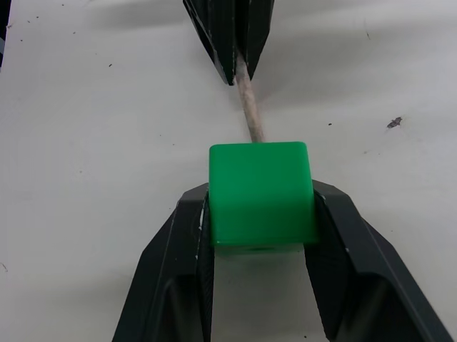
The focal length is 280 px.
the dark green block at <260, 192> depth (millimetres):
74
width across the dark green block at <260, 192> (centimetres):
2.8
